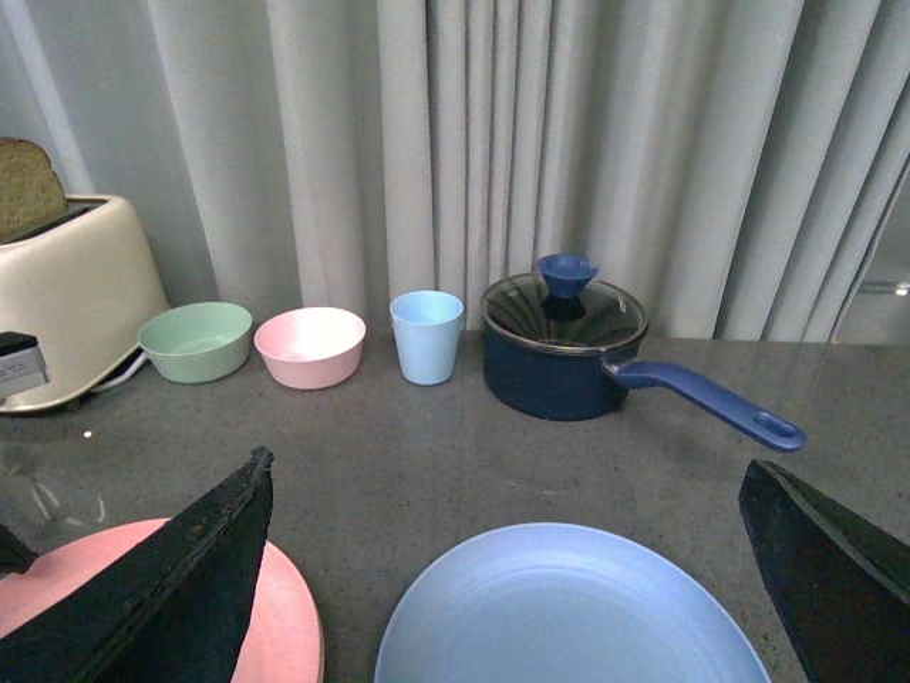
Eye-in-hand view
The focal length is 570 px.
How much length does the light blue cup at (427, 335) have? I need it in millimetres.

105mm.

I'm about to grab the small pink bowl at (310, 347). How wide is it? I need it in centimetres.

11.0cm.

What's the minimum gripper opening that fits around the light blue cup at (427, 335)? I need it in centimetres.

6.7cm.

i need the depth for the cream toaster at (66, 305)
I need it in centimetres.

53.3cm.

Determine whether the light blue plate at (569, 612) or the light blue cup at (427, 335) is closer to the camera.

The light blue plate.

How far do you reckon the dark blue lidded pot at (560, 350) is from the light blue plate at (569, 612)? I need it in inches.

8.6in.

